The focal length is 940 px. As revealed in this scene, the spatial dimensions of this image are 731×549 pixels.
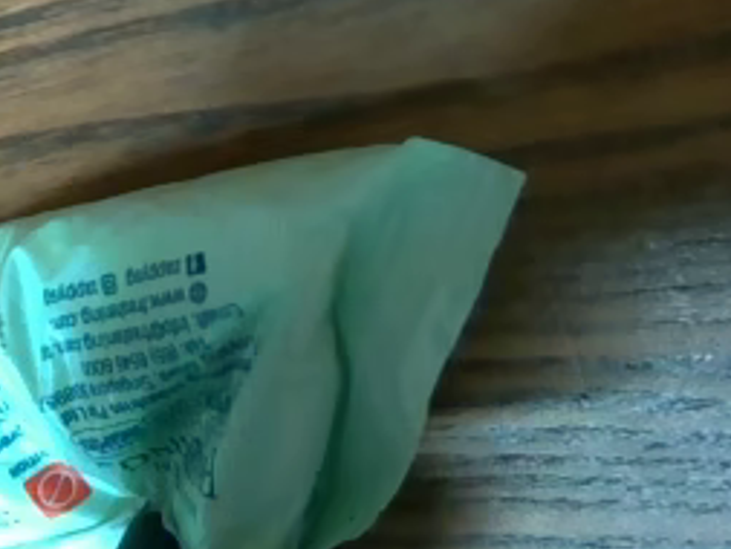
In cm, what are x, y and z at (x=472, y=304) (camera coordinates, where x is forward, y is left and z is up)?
(8.9, -1.0, -0.3)

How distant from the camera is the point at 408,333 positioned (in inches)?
3.51

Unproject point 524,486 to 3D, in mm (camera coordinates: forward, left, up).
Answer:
(103, -16, -22)

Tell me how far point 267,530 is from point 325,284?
0.022 m

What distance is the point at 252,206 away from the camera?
0.085 m

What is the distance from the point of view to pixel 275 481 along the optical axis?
0.085 metres

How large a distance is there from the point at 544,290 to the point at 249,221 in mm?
29

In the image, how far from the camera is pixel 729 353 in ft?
0.296

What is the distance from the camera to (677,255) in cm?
8.6

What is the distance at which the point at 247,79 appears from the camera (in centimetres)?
8.6

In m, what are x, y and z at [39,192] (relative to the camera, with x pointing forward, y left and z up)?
(0.097, 0.035, 0.009)

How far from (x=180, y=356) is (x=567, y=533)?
0.152 feet

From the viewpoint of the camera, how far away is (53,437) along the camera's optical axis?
9.7cm

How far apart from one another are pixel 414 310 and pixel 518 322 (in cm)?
1.1

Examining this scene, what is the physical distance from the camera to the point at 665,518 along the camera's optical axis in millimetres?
101

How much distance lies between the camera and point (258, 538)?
0.083 metres
